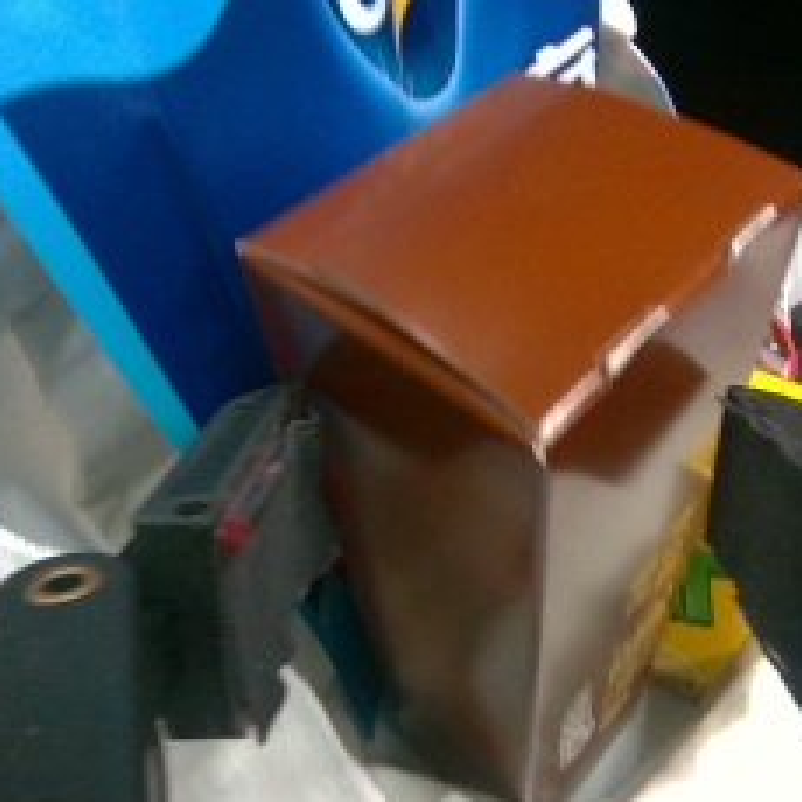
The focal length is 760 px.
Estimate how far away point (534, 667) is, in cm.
12.3
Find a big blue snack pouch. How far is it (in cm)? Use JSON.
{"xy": [152, 117], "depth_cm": 9.1}
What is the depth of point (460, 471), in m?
0.102
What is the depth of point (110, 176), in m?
0.089
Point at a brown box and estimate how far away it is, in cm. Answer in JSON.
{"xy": [513, 288], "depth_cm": 9.9}
